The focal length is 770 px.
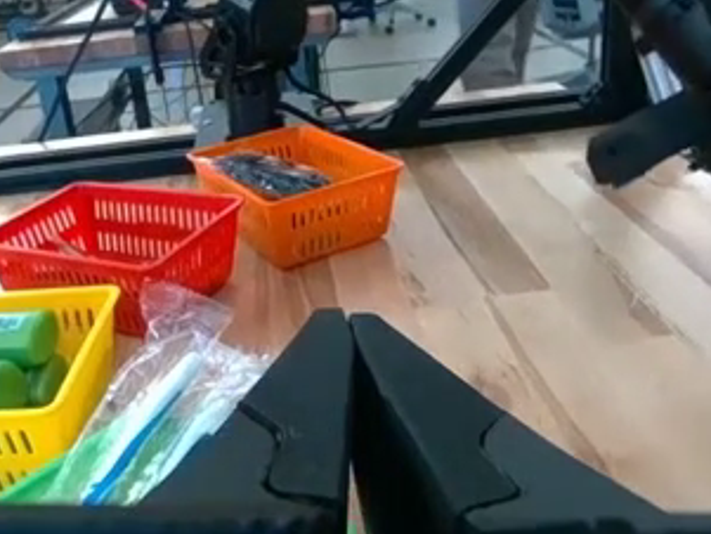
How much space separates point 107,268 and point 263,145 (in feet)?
0.78

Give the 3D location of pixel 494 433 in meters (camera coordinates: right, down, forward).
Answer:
(0.012, 0.015, 0.072)

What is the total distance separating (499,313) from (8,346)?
275 mm

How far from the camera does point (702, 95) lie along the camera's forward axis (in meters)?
0.40

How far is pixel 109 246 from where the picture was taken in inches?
22.14

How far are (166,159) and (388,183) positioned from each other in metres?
0.28

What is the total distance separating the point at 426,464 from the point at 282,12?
655mm

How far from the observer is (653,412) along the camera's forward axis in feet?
1.23

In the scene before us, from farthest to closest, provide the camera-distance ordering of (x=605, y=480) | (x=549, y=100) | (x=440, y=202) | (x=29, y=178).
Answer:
(x=549, y=100) → (x=29, y=178) → (x=440, y=202) → (x=605, y=480)

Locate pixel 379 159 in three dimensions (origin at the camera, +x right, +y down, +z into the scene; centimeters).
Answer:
(1.6, -7.9, 56.1)

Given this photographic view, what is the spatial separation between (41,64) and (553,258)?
4.584ft

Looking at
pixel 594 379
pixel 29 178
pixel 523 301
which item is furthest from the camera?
pixel 29 178

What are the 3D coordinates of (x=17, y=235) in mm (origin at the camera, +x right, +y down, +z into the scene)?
(-231, -22, 503)

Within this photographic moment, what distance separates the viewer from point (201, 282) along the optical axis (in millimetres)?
490

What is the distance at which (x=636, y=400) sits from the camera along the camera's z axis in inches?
15.16

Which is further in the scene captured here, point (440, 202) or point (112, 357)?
point (440, 202)

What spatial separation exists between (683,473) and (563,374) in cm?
8.0

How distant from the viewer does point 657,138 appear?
14.99 inches

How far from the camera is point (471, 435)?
2.80 inches

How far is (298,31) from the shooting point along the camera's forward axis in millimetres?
696

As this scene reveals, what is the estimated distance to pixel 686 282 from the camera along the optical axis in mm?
483

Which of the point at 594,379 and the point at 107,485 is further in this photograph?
the point at 594,379

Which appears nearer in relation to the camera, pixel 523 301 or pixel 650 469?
pixel 650 469
